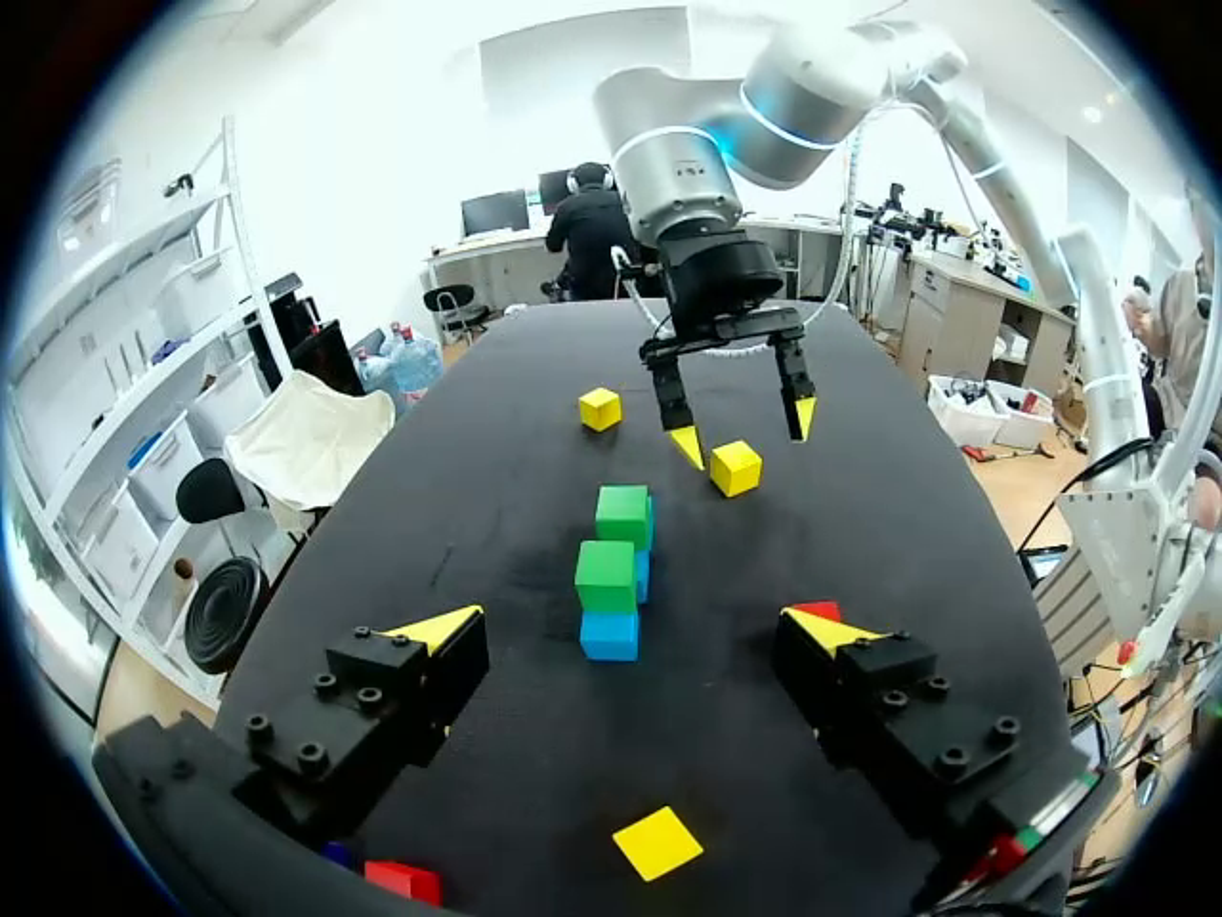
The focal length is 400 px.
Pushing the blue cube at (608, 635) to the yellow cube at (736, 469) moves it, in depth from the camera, farther
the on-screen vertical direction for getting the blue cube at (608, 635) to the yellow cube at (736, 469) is up
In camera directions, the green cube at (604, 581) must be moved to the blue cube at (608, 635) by 0.001 metres right, 0.033 metres down and 0.004 metres forward.
